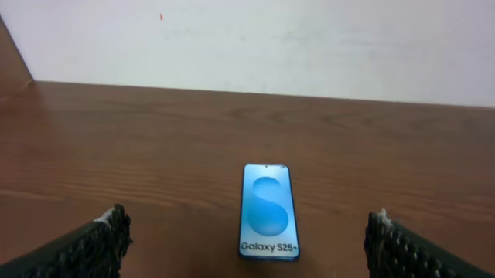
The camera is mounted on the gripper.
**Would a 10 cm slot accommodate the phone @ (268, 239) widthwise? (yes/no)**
Yes

